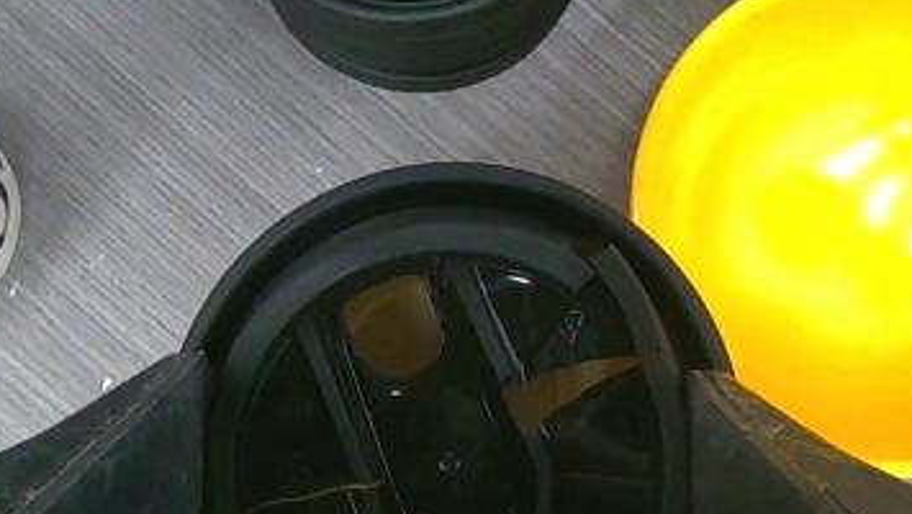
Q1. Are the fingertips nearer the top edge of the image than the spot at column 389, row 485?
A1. Yes

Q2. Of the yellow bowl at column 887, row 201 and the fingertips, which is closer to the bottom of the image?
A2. The fingertips

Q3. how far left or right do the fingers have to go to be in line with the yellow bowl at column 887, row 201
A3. Right by 10.6 cm

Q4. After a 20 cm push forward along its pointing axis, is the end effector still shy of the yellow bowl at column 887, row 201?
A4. No

